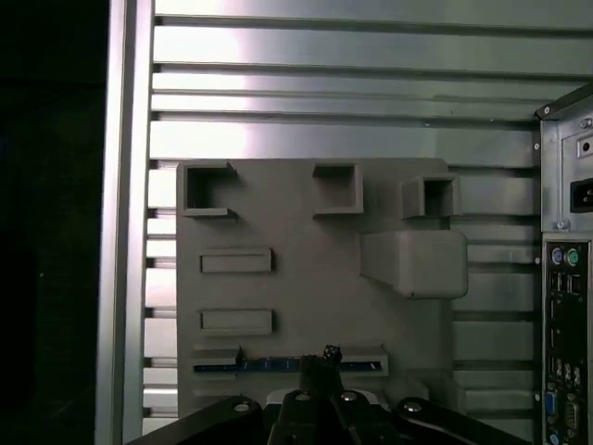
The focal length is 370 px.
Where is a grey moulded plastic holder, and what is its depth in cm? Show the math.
Location: (198, 178)
Opposite edges: (207, 161), (207, 218)
Size in pixels = 218 − 161 = 57 px
Physical size ≈ 3.9 cm
Distance = focal length × physical size ÷ size in pixels = 370 × 3.9 ÷ 57 = 25.3 cm
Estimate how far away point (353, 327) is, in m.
0.29
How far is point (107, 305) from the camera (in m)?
0.29
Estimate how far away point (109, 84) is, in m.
0.29
